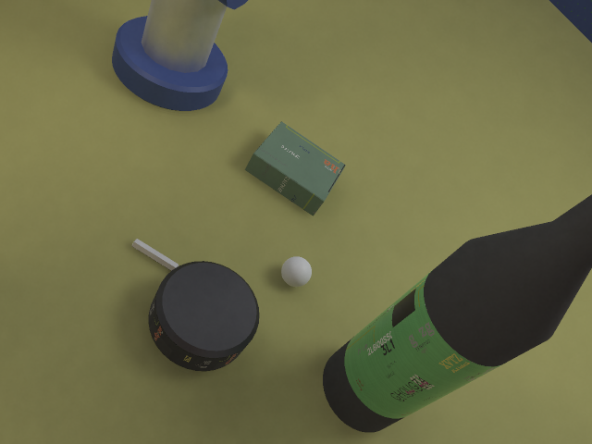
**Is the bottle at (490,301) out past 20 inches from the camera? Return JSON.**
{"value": false}

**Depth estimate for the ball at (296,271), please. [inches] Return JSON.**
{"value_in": 18.8}

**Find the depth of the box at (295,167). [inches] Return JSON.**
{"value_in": 21.9}

